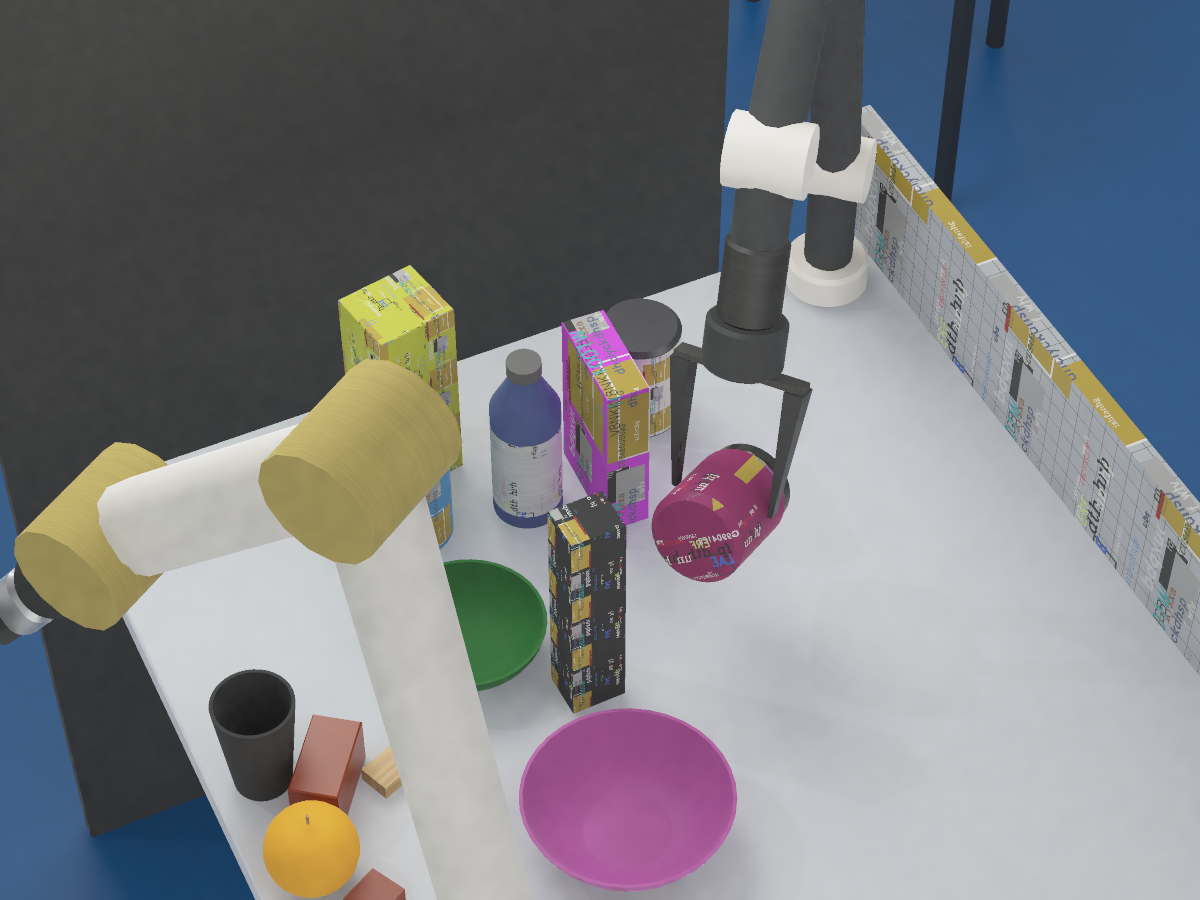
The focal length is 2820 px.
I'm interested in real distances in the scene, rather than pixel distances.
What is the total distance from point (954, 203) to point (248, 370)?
1.469 m

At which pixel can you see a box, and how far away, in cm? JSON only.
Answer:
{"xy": [606, 415], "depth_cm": 233.8}

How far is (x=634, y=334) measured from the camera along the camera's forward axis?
96.51 inches

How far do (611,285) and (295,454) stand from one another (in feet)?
4.976

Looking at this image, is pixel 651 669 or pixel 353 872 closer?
pixel 353 872

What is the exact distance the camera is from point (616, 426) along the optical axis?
2.349 metres

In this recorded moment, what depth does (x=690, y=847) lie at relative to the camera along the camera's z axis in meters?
2.211

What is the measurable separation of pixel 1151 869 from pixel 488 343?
108.3 centimetres

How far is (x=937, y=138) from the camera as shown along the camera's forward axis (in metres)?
4.141

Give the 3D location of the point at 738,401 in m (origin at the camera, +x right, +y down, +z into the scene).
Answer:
(0.125, -0.044, 2.548)

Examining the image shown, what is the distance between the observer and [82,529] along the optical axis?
5.625 feet

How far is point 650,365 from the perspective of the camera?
244.5cm

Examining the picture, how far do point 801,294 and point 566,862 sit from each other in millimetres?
670

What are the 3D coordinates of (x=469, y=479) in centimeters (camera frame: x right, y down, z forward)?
(-11.5, 2.6, 248.6)

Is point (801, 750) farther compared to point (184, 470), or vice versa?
point (801, 750)

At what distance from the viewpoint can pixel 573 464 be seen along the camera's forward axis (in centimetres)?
248.5

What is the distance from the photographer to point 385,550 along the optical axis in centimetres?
161.2
